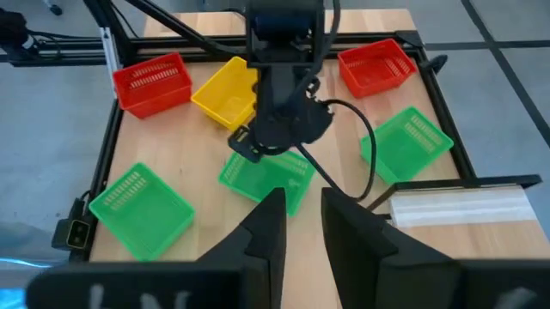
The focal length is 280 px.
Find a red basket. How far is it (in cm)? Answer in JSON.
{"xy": [153, 81], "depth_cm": 65.6}
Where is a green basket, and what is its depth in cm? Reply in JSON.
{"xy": [140, 209], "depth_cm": 52.8}
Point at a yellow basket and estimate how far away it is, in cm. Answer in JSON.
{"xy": [224, 98], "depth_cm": 64.4}
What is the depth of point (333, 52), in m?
0.71
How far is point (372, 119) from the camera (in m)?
0.63
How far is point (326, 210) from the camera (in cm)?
9.5
